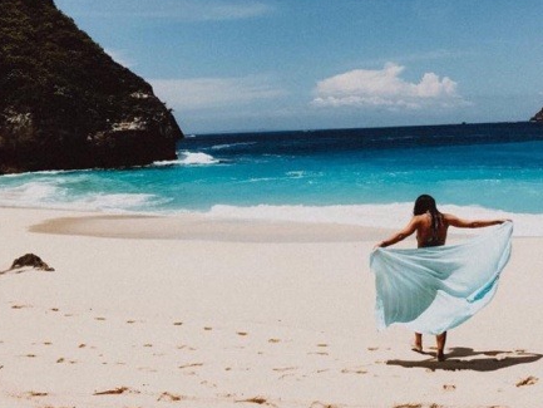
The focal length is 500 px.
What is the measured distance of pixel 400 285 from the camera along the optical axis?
235 inches

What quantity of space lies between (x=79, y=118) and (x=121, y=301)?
1512 inches

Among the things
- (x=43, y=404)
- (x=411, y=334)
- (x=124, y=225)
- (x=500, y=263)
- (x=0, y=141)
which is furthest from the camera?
(x=0, y=141)

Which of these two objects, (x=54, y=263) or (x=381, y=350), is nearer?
(x=381, y=350)

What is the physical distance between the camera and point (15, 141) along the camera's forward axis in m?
39.8

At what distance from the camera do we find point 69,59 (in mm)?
46431

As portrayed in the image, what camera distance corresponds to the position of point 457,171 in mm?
37456

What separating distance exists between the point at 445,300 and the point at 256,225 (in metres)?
12.3

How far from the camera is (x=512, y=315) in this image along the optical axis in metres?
7.53

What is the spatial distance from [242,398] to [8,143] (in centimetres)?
4048

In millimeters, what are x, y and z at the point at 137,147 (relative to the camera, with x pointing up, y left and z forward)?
(5311, 12365, 47429)

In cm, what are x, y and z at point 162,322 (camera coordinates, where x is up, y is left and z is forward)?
(-172, 158, 759)

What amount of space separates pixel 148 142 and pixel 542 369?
46.0 meters

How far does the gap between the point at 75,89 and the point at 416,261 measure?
44034 millimetres

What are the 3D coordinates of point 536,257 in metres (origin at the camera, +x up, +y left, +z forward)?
(-1.23, -6.02, 10.91)

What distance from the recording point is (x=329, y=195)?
2666cm

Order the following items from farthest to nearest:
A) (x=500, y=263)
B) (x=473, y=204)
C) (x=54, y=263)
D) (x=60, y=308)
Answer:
(x=473, y=204) → (x=54, y=263) → (x=60, y=308) → (x=500, y=263)

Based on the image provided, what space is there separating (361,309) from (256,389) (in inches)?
143

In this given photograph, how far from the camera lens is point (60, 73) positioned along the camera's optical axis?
1749 inches

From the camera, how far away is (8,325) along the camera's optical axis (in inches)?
280

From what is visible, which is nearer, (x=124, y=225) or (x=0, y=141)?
(x=124, y=225)

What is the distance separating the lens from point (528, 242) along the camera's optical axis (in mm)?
12613

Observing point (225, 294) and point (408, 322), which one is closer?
point (408, 322)
